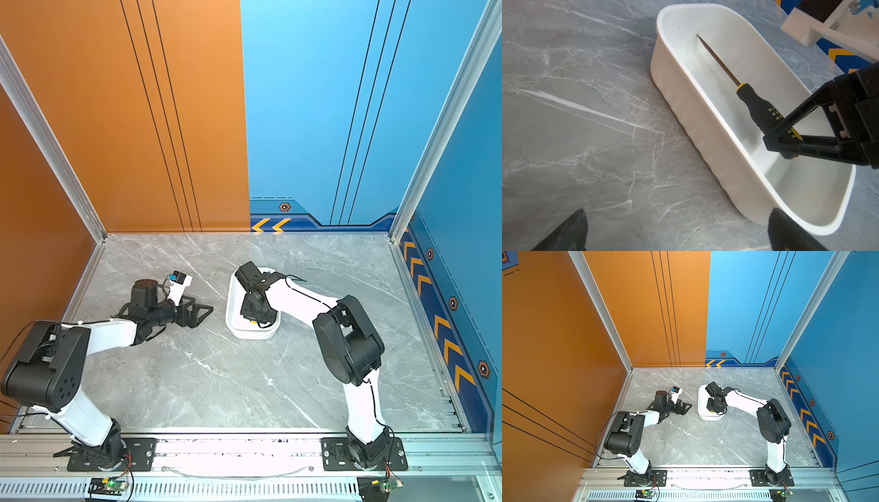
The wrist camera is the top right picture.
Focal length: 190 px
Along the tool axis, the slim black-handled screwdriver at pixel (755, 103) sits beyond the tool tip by 144 mm.
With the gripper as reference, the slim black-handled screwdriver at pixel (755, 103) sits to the right.
